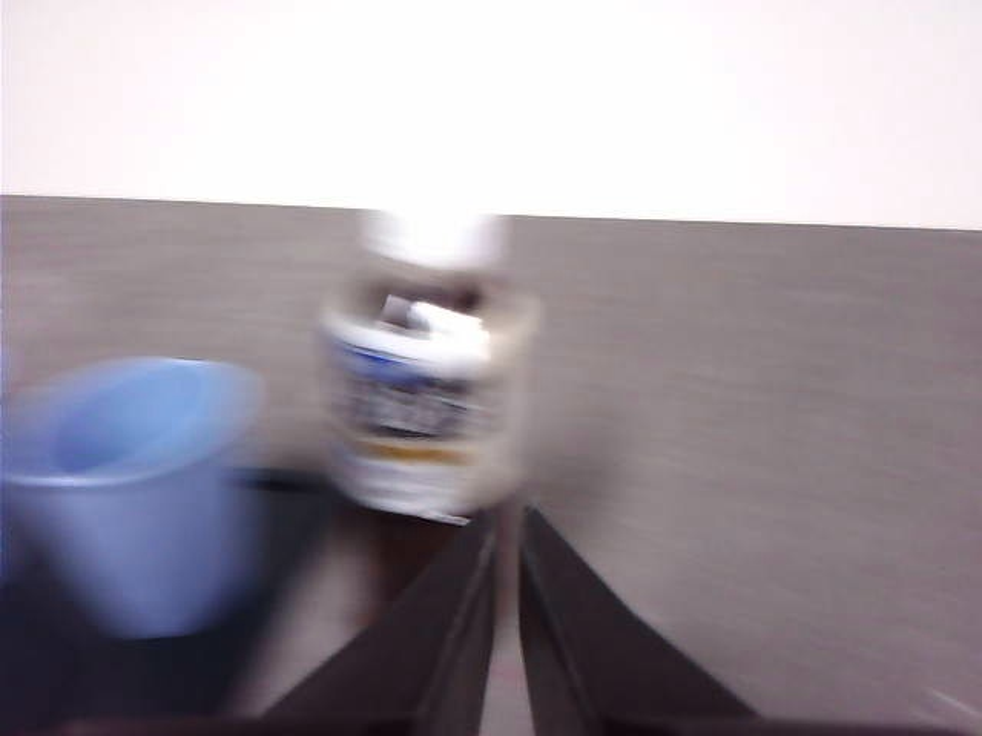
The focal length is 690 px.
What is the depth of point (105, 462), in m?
0.32
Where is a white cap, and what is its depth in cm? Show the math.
Pixel: (434, 238)
Endpoints: (433, 209), (433, 267)
Span in the image = 267 - 209 = 58 px
Physical span ≈ 1.7 cm
Distance = focal length · physical span / span in the image = 690 · 1.7 / 58 = 20.2 cm
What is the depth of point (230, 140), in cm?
71.4
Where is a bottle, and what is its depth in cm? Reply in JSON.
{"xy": [427, 333], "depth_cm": 21.0}
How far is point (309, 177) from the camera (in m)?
0.73
